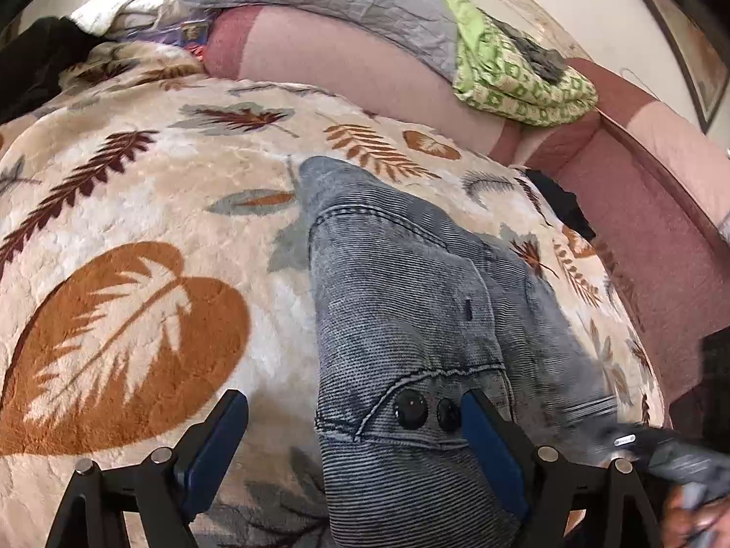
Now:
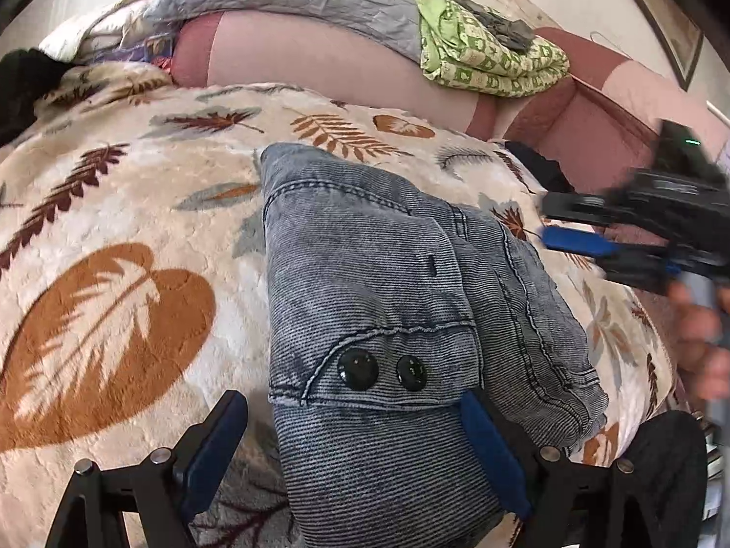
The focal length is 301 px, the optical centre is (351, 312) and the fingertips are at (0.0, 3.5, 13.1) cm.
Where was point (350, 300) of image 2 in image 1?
[405, 341]
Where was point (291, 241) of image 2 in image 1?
[346, 271]
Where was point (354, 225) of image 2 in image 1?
[404, 262]
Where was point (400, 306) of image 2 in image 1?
[440, 348]
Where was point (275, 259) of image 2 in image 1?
[328, 289]
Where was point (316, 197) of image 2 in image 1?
[368, 227]
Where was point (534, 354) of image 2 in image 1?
[548, 394]
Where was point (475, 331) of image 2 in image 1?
[504, 373]
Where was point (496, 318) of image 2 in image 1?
[519, 360]
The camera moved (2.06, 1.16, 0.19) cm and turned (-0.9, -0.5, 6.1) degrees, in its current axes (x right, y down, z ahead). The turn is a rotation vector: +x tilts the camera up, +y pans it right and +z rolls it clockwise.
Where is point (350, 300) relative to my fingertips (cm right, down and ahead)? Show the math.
Same point in image 1: (405, 341)
Lens distortion: small
With the camera's turn undone = (405, 341) rotated by (0.9, 0.5, -6.1) degrees = (410, 330)
Disparity in x = 410 - 350 = 60 px
Pixels from centre = 410 - 351 = 59 px
Depth = (focal length * move right - pixels from centre * move ahead) / disparity = (301 * 2.06 - 59 * 0.19) / 60 = (620.06 - 11.21) / 60 = 608.85 / 60 = 10.1 cm
Right of the camera = (x - centre x) * depth / focal length = (350 - 351) * 10.1 / 301 = 0.0 cm
Down from the camera = (y - centre y) * depth / focal length = (300 - 312) * 10.1 / 301 = -0.4 cm
From the fingertips = (right, down, depth) - fingertips = (0.0, -0.4, 10.1) - (0.0, 3.5, 13.1) = (0.0, -3.9, -3.0) cm
Would the fingertips close on that exact spot? no
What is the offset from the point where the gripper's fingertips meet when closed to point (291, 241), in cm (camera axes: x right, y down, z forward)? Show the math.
Same point in image 1: (346, 271)
Lens distortion: small
With the camera's turn undone = (346, 271) rotated by (0.9, 0.5, -6.1) degrees = (344, 267)
Disparity in x = 344 - 291 = 53 px
Pixels from centre = 344 - 351 = -7 px
Depth = (focal length * move right - pixels from centre * move ahead) / disparity = (301 * 2.06 - (-7) * 0.19) / 53 = (620.06 - (-1.33)) / 53 = 621.39 / 53 = 11.7 cm
Right of the camera = (x - centre x) * depth / focal length = (291 - 351) * 11.7 / 301 = -2.3 cm
Down from the camera = (y - centre y) * depth / focal length = (241 - 312) * 11.7 / 301 = -2.8 cm
From the fingertips = (right, down, depth) - fingertips = (-2.3, -2.8, 11.7) - (0.0, 3.5, 13.1) = (-2.3, -6.3, -1.4) cm
Would the fingertips close on that exact spot? no
